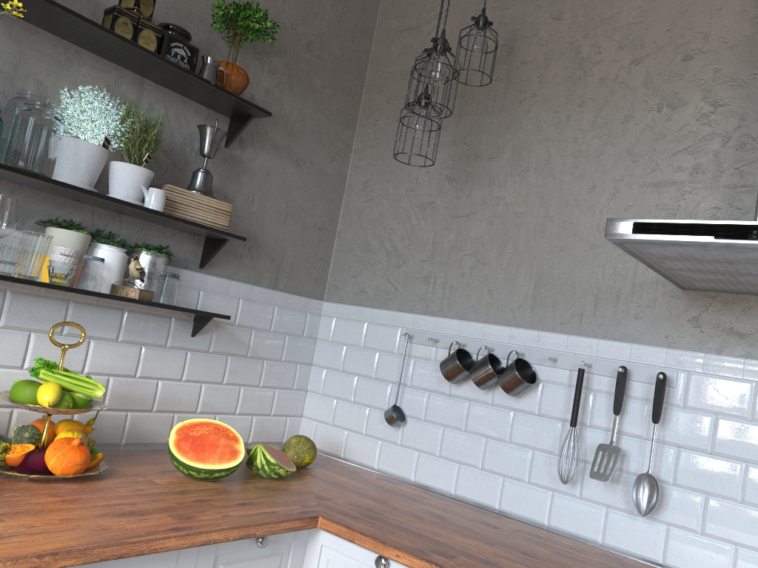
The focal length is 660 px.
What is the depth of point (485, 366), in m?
2.357
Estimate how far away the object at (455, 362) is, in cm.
249.0
